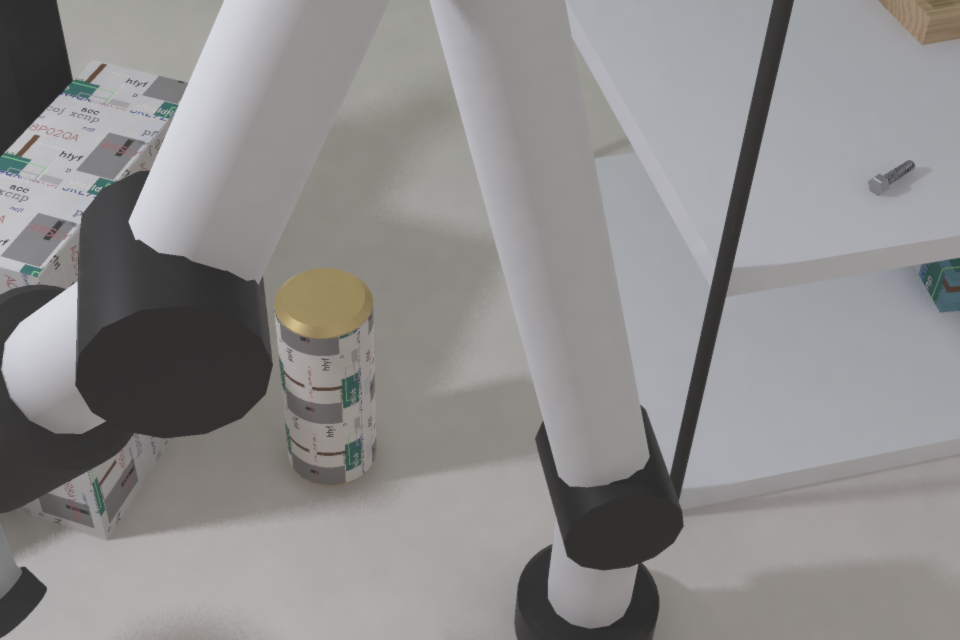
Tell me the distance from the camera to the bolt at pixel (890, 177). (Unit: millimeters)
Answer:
726 mm
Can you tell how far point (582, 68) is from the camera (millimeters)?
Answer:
1132 mm
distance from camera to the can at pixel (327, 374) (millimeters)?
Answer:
746 mm
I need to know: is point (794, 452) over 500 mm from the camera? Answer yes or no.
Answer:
yes
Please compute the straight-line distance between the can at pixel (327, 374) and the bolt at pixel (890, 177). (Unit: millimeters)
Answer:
317 mm
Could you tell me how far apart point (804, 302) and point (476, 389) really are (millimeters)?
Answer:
230 mm
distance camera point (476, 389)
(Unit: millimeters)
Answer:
878 mm
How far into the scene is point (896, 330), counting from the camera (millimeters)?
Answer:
907 mm
